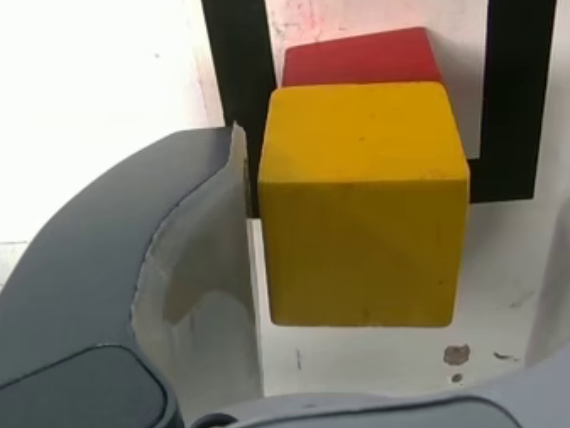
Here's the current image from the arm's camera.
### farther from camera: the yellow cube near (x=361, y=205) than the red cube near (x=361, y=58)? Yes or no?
No

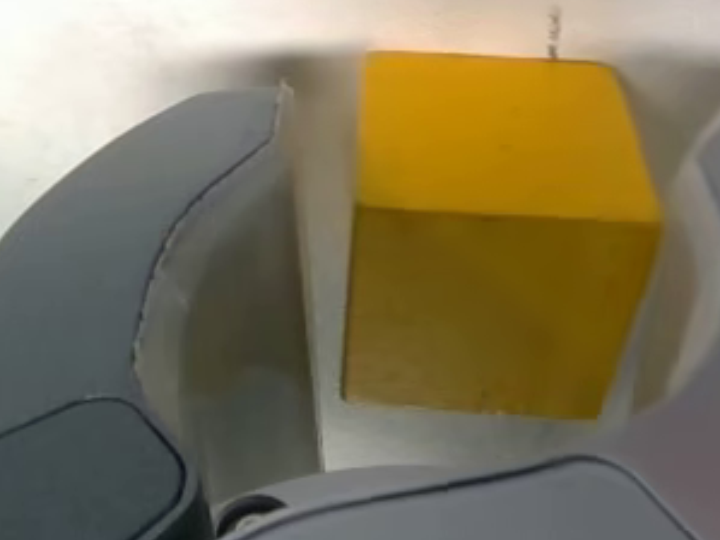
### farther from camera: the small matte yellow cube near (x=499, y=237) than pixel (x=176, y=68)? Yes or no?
No

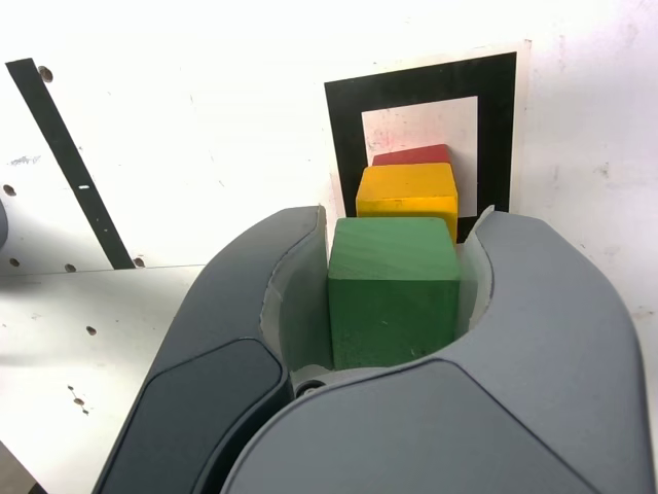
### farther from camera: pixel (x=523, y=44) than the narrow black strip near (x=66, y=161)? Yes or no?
No

